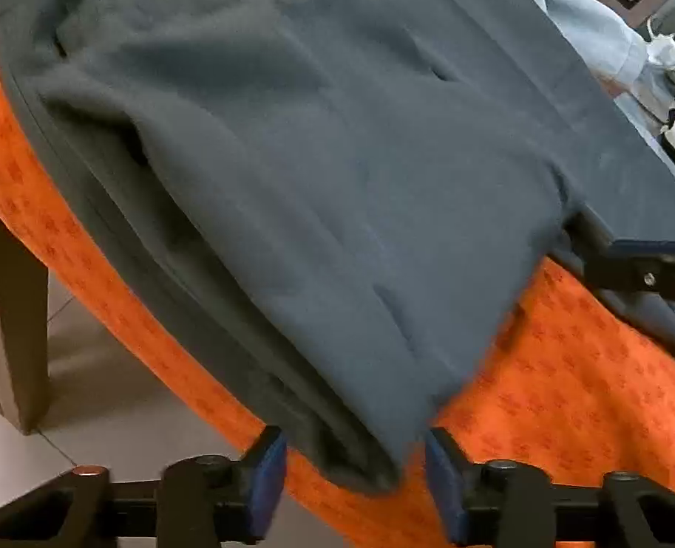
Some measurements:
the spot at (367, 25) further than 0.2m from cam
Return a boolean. true
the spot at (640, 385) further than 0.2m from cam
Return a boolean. true
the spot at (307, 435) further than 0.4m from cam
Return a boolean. false
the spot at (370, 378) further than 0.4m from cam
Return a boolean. false
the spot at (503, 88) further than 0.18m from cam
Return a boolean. true
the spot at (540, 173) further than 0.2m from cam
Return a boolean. true
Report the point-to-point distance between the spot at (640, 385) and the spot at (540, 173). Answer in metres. 0.158m
